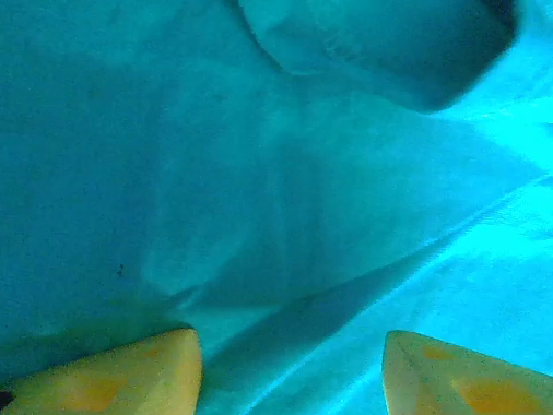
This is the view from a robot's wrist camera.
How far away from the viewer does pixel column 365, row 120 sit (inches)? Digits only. 3.5
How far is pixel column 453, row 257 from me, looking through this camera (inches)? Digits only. 4.5
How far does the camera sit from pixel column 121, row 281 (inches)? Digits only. 3.1
